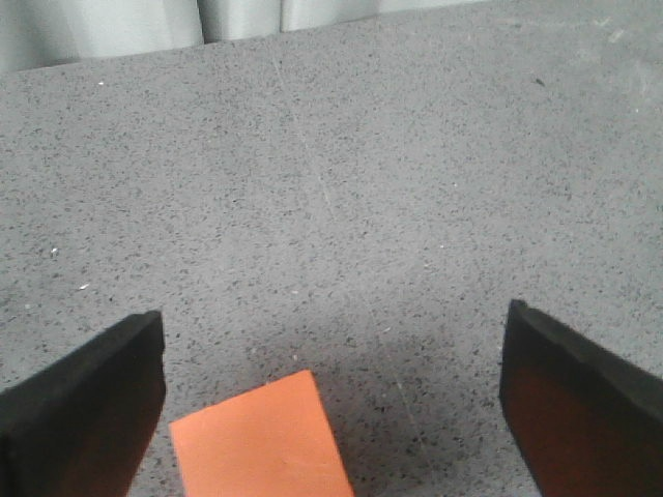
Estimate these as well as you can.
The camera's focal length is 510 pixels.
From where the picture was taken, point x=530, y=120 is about 39.6 cm away.
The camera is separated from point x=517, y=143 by 38.2 cm.
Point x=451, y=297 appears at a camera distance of 30.6 cm.
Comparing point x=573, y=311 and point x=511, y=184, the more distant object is point x=511, y=184.
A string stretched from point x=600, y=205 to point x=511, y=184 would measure 6.1 cm.
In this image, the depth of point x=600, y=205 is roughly 35.4 cm.
